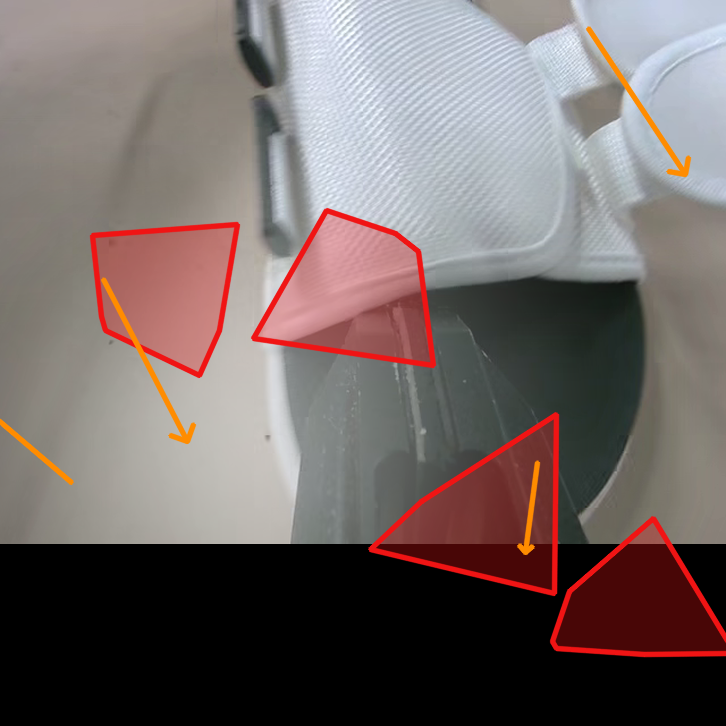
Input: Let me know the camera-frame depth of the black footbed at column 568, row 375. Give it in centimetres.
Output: Looks like 9.8 cm.
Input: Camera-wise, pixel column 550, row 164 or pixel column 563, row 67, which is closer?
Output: It's pixel column 550, row 164.
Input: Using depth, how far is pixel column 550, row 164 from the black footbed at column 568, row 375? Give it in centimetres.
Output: Estimated: 4.7 cm.
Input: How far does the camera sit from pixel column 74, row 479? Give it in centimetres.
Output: It's roughly 9.1 cm from the lens.
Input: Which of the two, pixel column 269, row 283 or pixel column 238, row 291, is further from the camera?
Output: Pixel column 238, row 291, it's more distant.
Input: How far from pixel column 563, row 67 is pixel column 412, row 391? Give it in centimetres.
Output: approx 10.6 cm
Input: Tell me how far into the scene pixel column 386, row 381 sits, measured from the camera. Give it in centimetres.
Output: 6.6 cm from the camera.
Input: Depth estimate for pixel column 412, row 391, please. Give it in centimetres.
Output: The depth is 6.4 cm.
